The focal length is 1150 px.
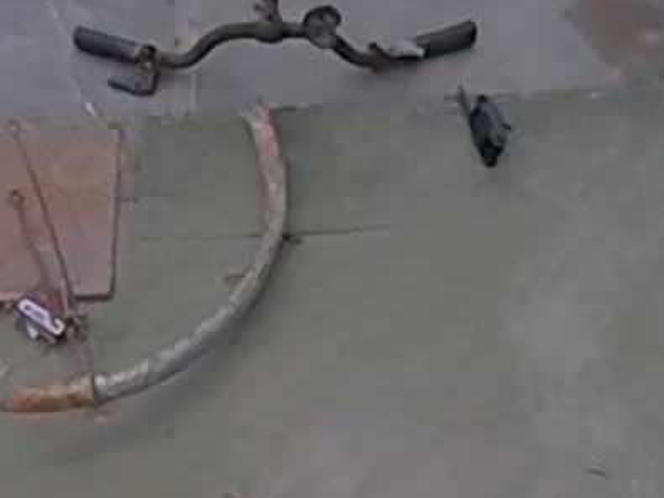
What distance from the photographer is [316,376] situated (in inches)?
53.61

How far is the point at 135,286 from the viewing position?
4.609 feet

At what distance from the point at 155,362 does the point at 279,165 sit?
12.40 inches

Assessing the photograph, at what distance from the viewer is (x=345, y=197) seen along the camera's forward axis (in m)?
1.44

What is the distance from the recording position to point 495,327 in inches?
54.22

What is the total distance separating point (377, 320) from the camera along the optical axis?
4.543 feet

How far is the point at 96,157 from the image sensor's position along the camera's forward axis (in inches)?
58.11

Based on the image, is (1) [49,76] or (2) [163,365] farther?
(1) [49,76]

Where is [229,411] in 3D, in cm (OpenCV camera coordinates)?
(-12.0, 19.0, 134.0)

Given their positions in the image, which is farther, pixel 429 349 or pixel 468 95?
pixel 468 95

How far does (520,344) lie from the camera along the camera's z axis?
1.37 m

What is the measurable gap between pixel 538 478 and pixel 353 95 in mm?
542

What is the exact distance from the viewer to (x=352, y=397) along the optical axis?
1.35 metres

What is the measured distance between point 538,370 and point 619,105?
14.96 inches

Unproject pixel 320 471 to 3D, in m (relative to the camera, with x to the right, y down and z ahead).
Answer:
(-0.013, 0.255, 1.314)

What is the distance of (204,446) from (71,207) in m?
0.36

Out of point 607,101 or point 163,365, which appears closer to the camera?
point 163,365

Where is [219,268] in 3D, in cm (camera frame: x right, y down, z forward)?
(-13.8, 2.4, 140.9)

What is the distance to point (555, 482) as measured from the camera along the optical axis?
129.3 centimetres

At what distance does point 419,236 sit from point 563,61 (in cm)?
31.8

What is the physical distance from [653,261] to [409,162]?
31.6 centimetres
